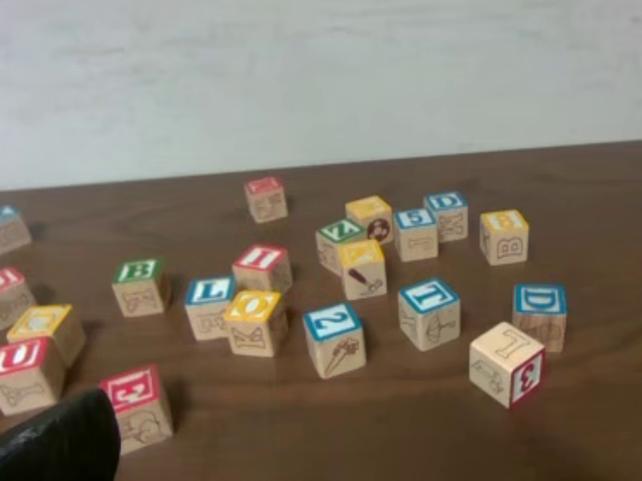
depth from camera for the blue-faced cube at (428,302)
Give it in millimetres. A rough figure will do. 348 mm
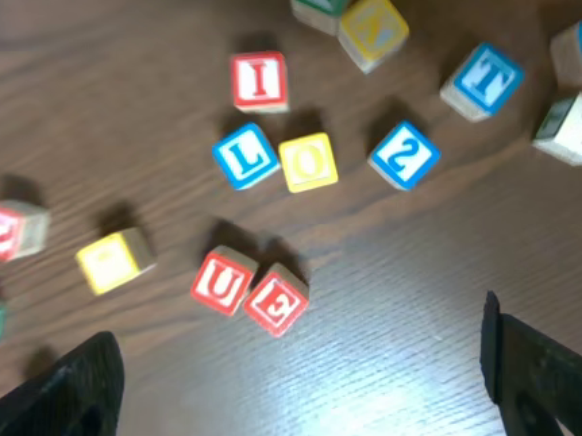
depth from camera for the cube at (575,135)
Give it in millimetres. A rough figure will do. 244 mm
